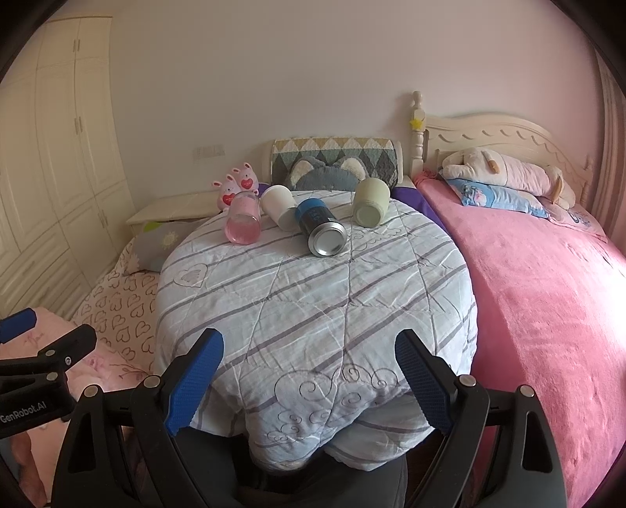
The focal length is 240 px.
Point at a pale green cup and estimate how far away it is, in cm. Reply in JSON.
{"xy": [370, 203], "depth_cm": 43.0}
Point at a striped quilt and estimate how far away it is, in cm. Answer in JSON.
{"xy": [309, 376], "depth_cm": 22.5}
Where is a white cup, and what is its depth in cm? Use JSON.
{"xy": [277, 200], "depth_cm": 46.8}
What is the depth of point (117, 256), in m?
1.586
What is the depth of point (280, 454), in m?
0.255
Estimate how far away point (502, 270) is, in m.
0.539
